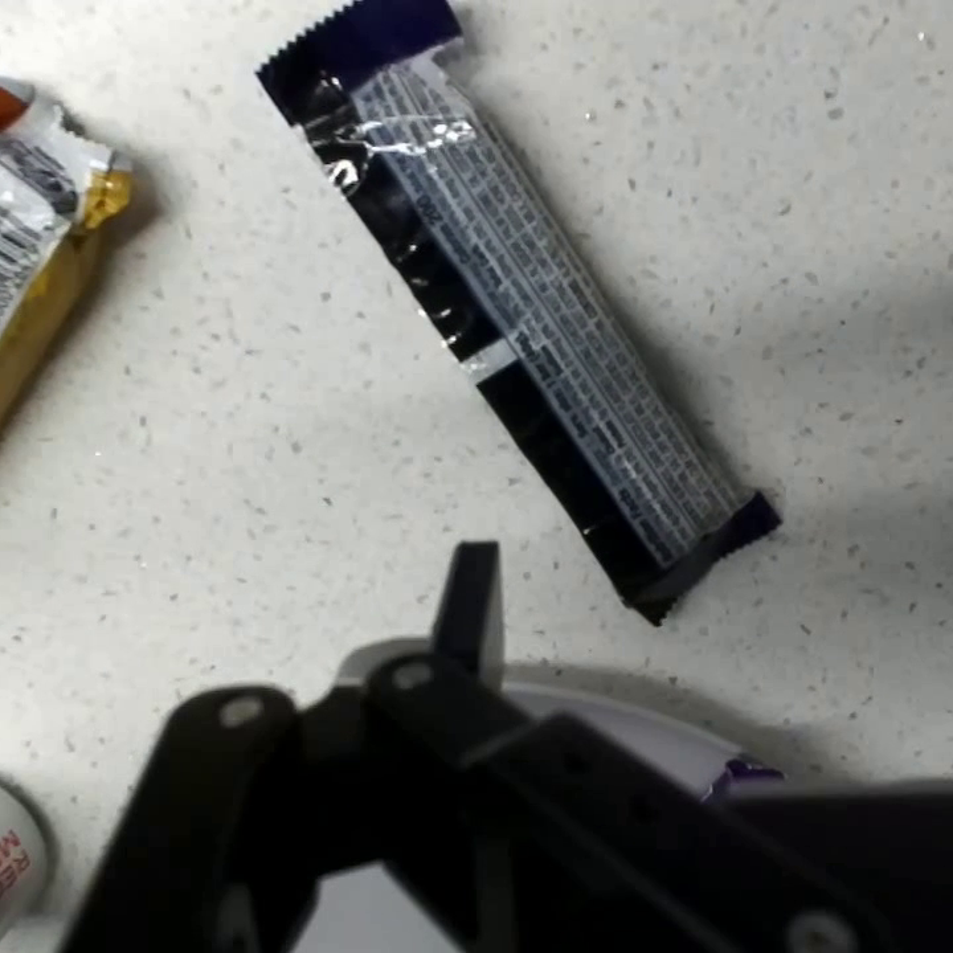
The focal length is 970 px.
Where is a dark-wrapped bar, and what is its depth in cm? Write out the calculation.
Position in the image: (519, 319)
Opposite edges: (449, 350), (581, 257)
Span in the image = √((581 - 449)² + (350 - 257)²) = 161 px
Actual span ≈ 3.8 cm
Distance = focal length · actual span / span in the image = 970 · 3.8 / 161 = 22.9 cm
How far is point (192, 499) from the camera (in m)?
0.264
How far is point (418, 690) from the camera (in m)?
0.109
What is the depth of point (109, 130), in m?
0.234
